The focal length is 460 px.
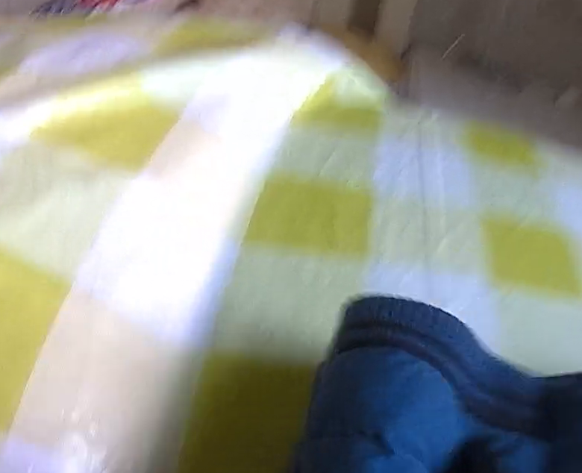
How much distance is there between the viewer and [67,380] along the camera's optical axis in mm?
135

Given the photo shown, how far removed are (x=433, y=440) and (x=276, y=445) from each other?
62 millimetres

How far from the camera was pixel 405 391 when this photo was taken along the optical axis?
100 mm

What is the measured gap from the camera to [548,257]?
217 millimetres

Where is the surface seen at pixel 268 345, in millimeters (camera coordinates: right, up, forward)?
(-9, -40, 167)

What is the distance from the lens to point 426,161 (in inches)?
10.63

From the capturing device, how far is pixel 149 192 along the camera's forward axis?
20.2 centimetres

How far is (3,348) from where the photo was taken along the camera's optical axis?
128 mm

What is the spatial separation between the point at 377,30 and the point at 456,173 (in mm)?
763

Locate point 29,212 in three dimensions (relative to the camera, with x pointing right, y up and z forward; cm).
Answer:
(-10.4, 1.5, 16.2)

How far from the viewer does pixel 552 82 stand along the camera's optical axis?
881 millimetres

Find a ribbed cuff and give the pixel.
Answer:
(401, 324)

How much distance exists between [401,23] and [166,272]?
892 mm

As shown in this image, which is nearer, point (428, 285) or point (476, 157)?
point (428, 285)

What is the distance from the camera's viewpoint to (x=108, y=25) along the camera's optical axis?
0.897ft

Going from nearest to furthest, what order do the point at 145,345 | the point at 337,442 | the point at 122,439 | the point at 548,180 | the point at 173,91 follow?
the point at 337,442 < the point at 122,439 < the point at 145,345 < the point at 173,91 < the point at 548,180
